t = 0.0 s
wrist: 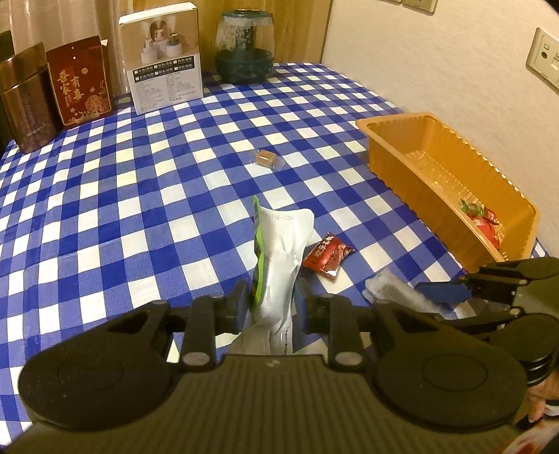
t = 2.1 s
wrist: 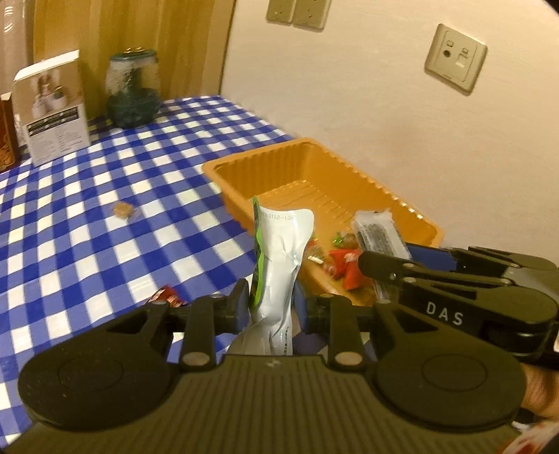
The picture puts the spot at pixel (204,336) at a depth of 0.07 m.
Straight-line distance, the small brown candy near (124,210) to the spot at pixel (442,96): 0.49 m.
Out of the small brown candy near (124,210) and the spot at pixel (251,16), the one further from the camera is the spot at pixel (251,16).
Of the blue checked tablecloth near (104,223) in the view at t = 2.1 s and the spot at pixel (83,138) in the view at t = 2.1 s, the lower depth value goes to the blue checked tablecloth near (104,223) in the view at t = 2.1 s.
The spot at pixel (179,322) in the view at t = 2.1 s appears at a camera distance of 0.09 m.
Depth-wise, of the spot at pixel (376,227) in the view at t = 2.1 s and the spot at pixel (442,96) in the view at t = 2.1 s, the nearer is the spot at pixel (376,227) in the view at t = 2.1 s.
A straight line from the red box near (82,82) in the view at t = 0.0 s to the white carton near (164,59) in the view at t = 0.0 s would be 0.16 m long.
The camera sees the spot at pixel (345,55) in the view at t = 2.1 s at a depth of 0.40 m.
